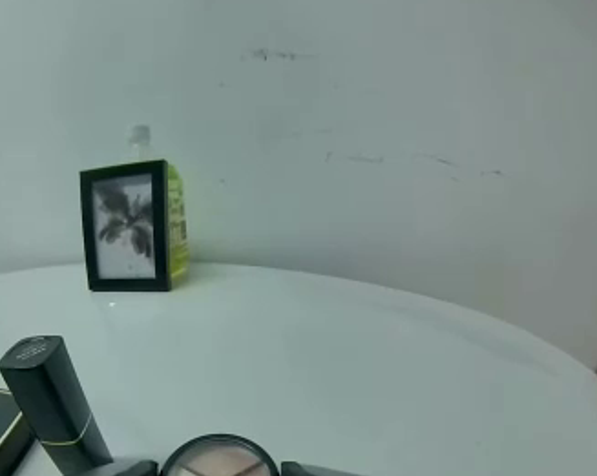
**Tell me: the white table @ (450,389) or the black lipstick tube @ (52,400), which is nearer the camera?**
The black lipstick tube.

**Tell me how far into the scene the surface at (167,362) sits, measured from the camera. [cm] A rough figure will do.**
Roughly 18 cm.

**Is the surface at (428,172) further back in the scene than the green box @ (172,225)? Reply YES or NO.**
YES.

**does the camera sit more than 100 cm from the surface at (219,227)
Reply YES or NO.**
NO.

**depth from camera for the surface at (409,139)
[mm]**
Roughly 457 mm.

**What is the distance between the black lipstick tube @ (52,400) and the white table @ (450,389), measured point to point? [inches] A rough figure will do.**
Roughly 10 in.

